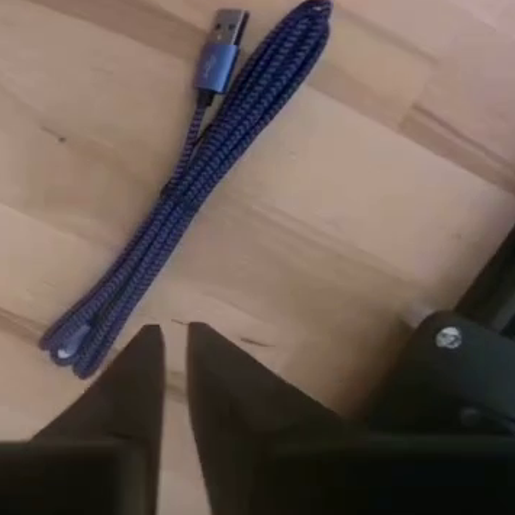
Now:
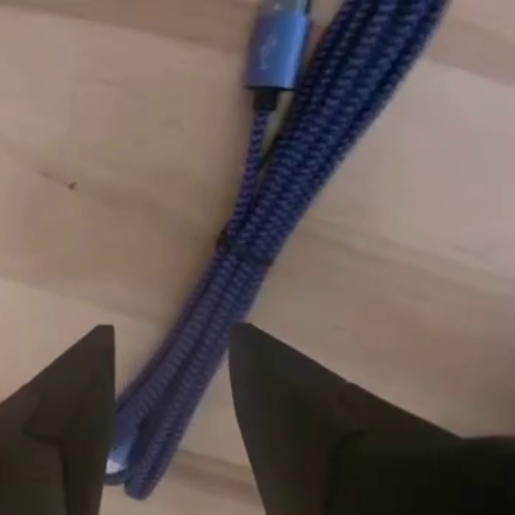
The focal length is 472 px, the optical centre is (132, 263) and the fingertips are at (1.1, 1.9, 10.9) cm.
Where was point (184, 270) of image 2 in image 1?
[133, 210]
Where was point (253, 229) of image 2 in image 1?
[186, 184]
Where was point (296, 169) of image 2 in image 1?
[219, 146]
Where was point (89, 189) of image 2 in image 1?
[74, 143]
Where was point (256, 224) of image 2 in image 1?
[188, 181]
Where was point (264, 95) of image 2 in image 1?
[204, 95]
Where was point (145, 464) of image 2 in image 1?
[90, 351]
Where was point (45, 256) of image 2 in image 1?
[33, 189]
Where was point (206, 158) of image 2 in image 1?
[160, 133]
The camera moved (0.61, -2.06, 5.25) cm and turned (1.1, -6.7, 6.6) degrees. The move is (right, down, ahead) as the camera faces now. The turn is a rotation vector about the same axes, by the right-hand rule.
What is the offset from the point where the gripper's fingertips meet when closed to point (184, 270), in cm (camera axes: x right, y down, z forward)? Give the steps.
In image 1: (133, 210)
Lens distortion: small
Corrected for the turn = (133, 210) rotated by (-1.1, 6.7, -6.6) degrees = (183, 216)
Parallax in y = 216 - 270 = -54 px
Pixels from centre = 216 - 263 = -47 px
Depth = (focal length * move down - pixels from centre * move ahead) / parallax = (472 * (-2.06) - (-47) * 5.25) / (-54) = (-972.32 - (-246.75)) / (-54) = -725.57 / (-54) = 13.4 cm
Right of the camera = (x - centre x) * depth / focal length = (184 - 132) * 13.4 / 472 = 1.5 cm
Down from the camera = (y - centre y) * depth / focal length = (270 - 263) * 13.4 / 472 = 0.2 cm
Offset = (right, down, depth) - fingertips = (1.5, 0.2, 13.4) - (1.1, 1.9, 10.9) = (0.4, -1.7, 2.5) cm
Between the fingers? no
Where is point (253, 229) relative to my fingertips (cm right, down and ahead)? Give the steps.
In image 1: (186, 184)
Lens distortion: small
Corrected for the turn = (186, 184) rotated by (-1.1, 6.7, -6.6) degrees = (233, 183)
Parallax in y = 183 - 229 = -46 px
Pixels from centre = 183 - 263 = -80 px
Depth = (focal length * move down - pixels from centre * move ahead) / parallax = (472 * (-2.06) - (-80) * 5.25) / (-46) = (-972.32 - (-420)) / (-46) = -552.32 / (-46) = 12.0 cm
Right of the camera = (x - centre x) * depth / focal length = (253 - 132) * 12.0 / 472 = 3.1 cm
Down from the camera = (y - centre y) * depth / focal length = (229 - 263) * 12.0 / 472 = -0.9 cm
Offset = (right, down, depth) - fingertips = (3.1, -0.9, 12.0) - (1.1, 1.9, 10.9) = (2.0, -2.8, 1.1) cm
Between the fingers? no
